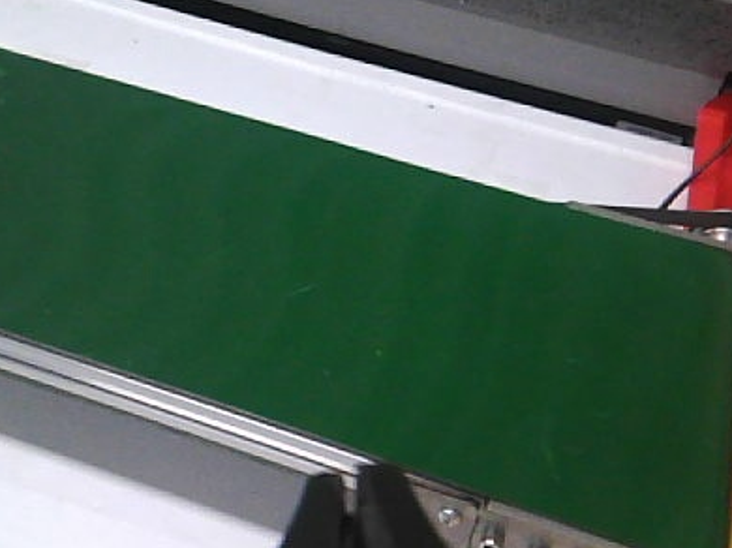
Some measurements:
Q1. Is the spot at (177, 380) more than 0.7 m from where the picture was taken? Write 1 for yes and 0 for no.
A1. 0

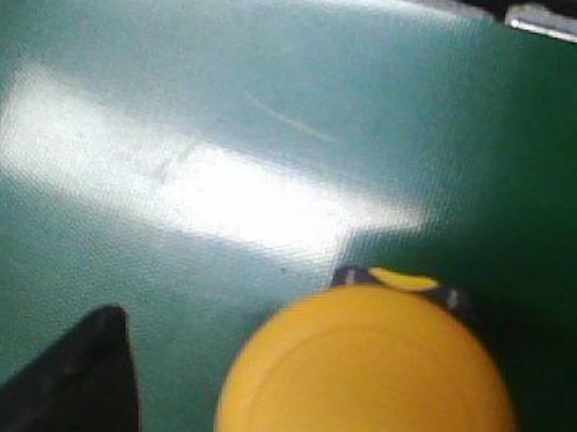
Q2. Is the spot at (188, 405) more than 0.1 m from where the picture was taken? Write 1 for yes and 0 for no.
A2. 1

